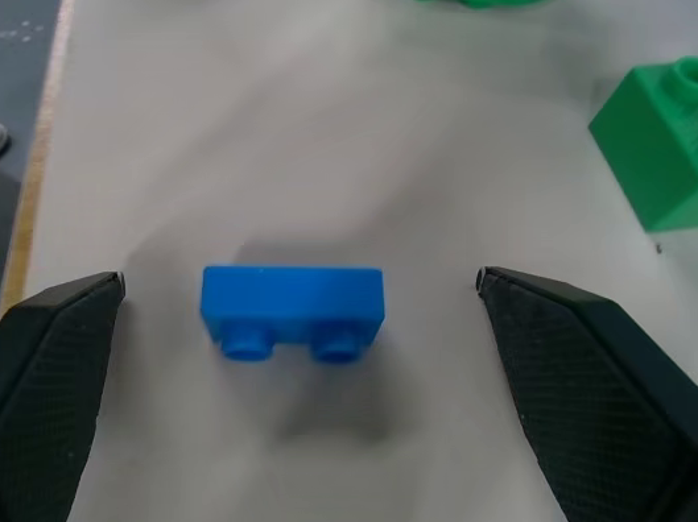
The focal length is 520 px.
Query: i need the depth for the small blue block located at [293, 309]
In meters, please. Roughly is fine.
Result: 0.09 meters
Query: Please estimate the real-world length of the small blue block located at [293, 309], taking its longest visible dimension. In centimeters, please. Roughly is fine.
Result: 3 centimeters
